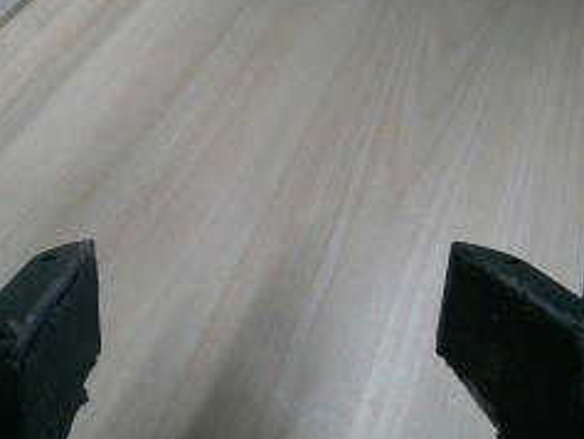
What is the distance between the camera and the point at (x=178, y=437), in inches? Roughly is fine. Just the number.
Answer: 5
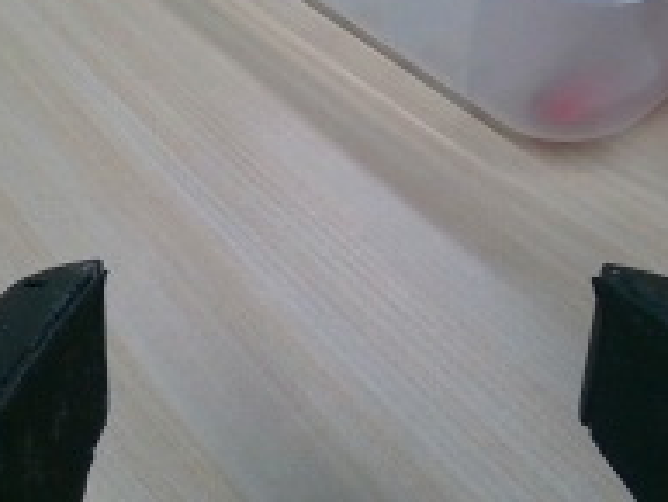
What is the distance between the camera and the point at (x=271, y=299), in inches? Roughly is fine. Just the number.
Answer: 7
